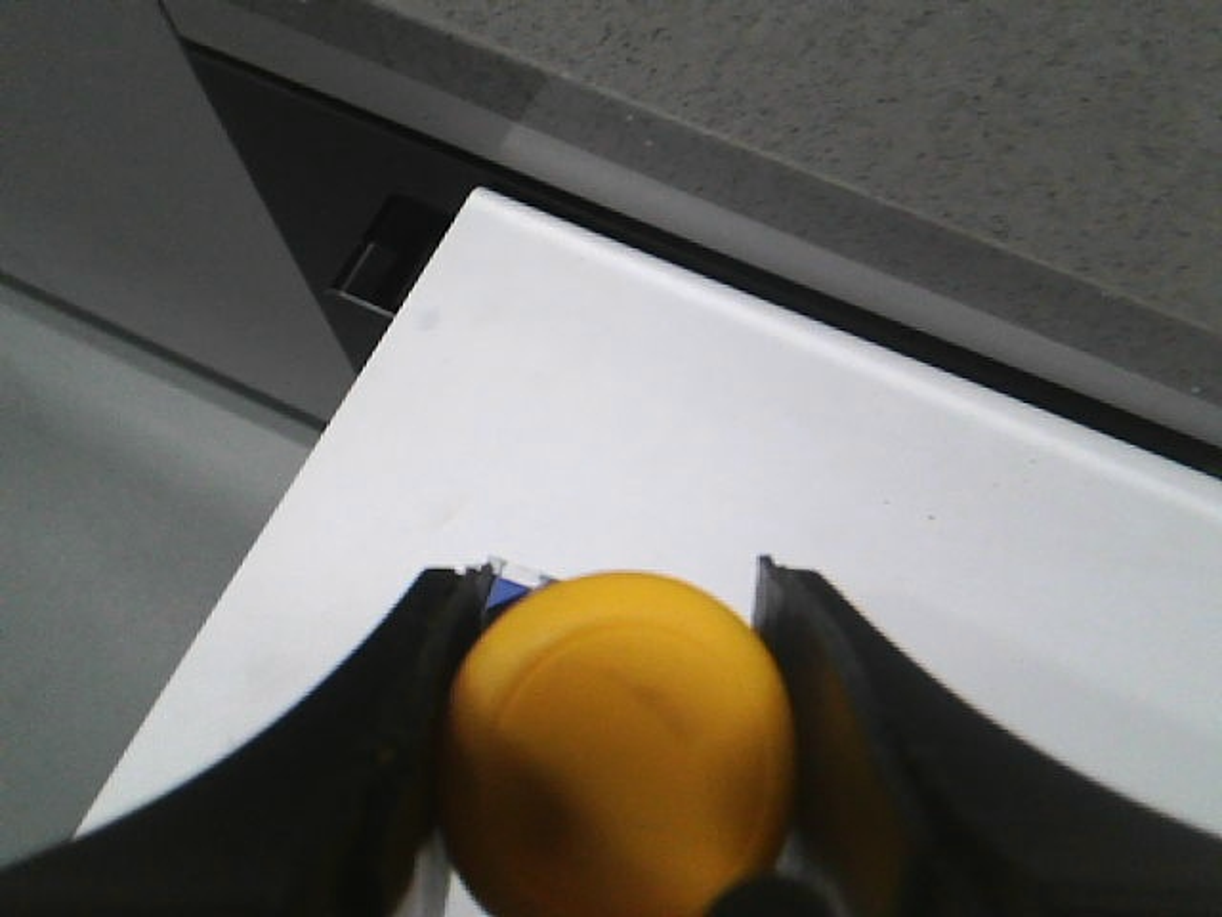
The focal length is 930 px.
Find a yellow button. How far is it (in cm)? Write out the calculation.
Location: (617, 763)
Edges: (443, 745), (791, 745)
Size in pixels = 791 - 443 = 348 px
True size: about 3.7 cm
Depth = focal length * true size / size in pixels = 930 * 3.7 / 348 = 9.9 cm
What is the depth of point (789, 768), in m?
0.100
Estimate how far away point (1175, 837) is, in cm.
6.5
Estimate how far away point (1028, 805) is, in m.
0.070
